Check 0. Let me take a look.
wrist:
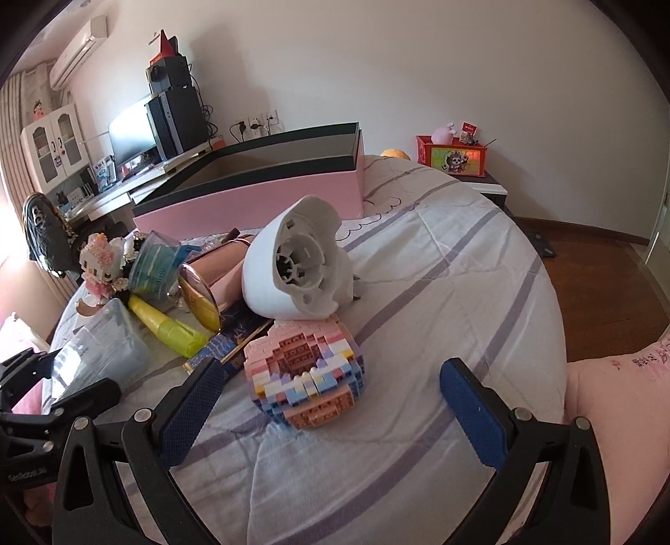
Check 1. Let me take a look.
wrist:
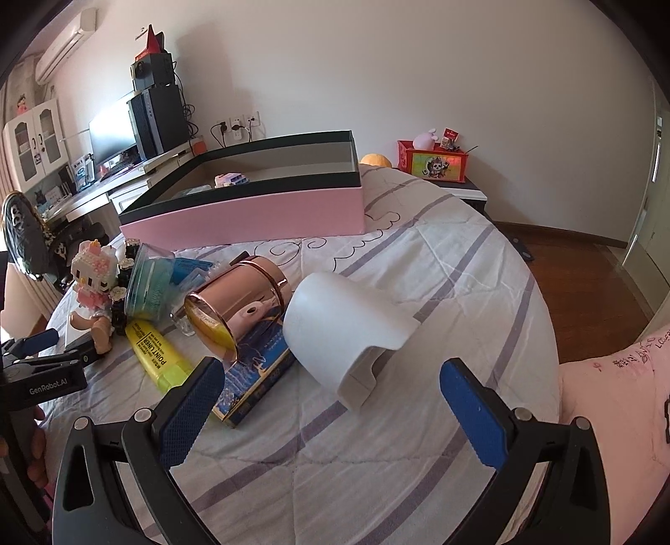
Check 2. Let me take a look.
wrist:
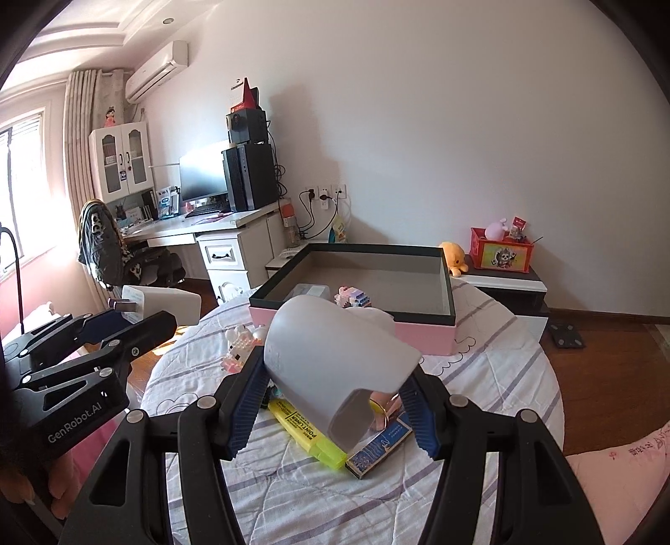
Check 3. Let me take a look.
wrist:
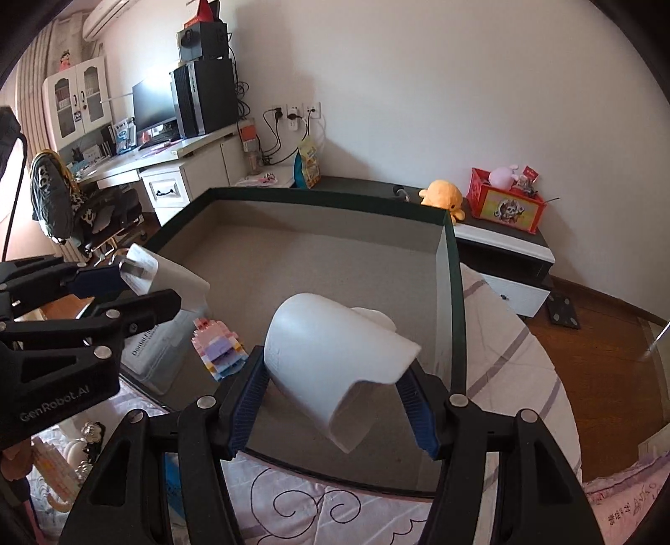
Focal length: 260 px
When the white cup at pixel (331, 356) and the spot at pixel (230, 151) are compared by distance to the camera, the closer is the white cup at pixel (331, 356).
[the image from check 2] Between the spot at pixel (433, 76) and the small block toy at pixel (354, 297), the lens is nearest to the small block toy at pixel (354, 297).
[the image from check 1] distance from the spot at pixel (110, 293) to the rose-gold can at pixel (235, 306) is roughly 11.8 cm
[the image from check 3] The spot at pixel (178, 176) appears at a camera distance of 81.3 cm.
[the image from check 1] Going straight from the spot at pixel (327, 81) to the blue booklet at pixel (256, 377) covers 139.2 cm.
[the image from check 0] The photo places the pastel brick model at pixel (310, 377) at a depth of 9.7 cm.
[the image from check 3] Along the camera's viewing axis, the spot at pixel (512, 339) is 18.0 cm out.
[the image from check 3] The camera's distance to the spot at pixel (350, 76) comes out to 85.3 cm.
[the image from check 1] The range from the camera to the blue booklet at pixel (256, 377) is 12.3 cm.
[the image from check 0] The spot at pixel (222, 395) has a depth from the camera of 11.9 cm.
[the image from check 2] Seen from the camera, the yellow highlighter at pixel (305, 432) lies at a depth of 21.3 cm.
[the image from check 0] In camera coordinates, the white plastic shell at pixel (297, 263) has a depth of 11.9 cm.
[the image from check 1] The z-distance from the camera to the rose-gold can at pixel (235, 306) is 12.9 cm.
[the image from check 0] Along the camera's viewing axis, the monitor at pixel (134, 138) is 109.1 cm out.
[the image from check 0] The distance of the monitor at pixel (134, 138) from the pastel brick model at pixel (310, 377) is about 188.2 cm.
